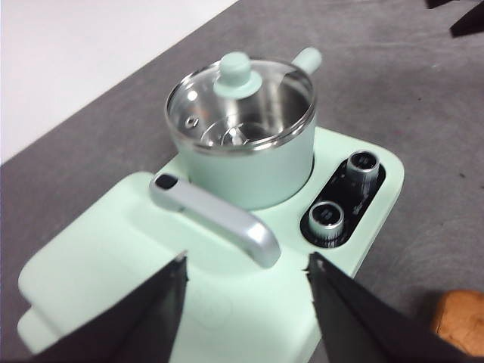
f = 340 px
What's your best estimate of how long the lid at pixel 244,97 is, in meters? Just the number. 0.156
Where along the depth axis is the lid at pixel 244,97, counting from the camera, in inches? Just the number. 13.8
